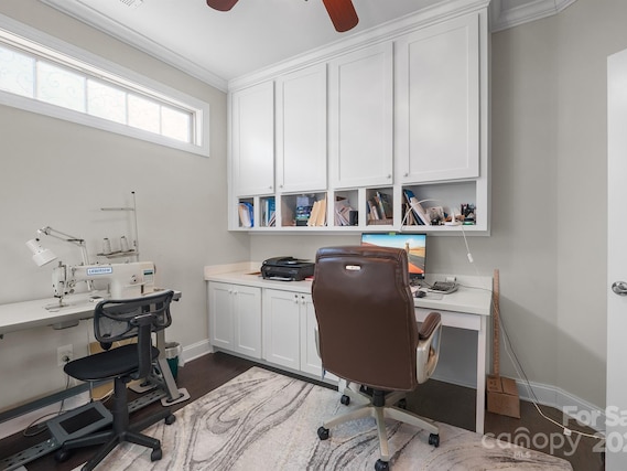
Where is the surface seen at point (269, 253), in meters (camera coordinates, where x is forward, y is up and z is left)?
(3.34, -0.20, 0.50)

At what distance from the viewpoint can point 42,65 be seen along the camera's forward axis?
207cm

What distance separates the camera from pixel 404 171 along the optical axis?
86.1 inches

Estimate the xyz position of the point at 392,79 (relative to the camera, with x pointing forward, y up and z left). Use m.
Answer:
(2.22, 1.20, -0.62)

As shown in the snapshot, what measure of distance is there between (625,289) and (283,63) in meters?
2.94

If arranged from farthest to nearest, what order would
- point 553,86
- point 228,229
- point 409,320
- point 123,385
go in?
point 228,229 → point 553,86 → point 123,385 → point 409,320

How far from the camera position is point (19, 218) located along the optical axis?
1.92m

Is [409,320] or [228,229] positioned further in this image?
[228,229]

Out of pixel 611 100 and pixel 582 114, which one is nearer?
pixel 611 100

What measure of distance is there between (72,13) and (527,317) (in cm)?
390

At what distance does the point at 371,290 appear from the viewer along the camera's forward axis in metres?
1.40

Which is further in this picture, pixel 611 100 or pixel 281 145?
pixel 281 145

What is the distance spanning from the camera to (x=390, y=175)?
88.1 inches

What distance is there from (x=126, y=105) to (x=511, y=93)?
121 inches

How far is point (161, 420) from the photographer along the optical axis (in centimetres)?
193

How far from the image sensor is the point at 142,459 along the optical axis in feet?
5.26

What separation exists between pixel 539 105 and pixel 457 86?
2.00 feet

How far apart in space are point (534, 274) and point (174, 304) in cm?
300

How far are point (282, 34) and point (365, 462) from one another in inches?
118

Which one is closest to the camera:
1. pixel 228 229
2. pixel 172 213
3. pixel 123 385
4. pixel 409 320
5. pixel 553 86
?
pixel 409 320

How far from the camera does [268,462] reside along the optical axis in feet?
5.12

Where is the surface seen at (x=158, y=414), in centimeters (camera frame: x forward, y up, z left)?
(188, -113, 98)

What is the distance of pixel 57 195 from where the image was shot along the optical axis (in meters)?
2.08
